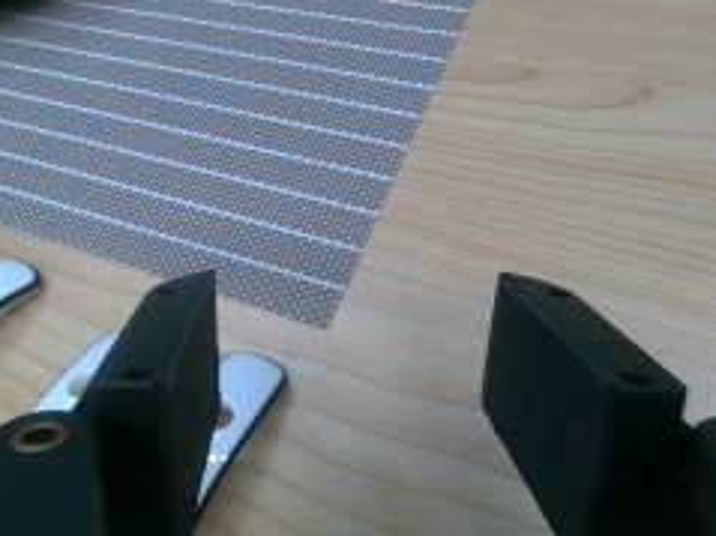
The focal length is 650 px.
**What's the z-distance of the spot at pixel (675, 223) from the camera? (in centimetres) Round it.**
The distance between the lens and the spot at pixel (675, 223) is 17 cm.

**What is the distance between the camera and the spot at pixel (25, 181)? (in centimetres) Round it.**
The camera depth at the spot at pixel (25, 181) is 20 cm.

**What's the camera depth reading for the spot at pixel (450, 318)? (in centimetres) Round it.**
Looking through the camera, the spot at pixel (450, 318) is about 16 cm away.

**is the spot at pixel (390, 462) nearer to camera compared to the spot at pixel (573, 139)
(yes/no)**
yes

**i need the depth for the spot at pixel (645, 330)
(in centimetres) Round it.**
Measured from the camera, the spot at pixel (645, 330) is 16 cm away.

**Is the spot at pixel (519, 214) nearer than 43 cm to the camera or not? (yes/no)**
yes

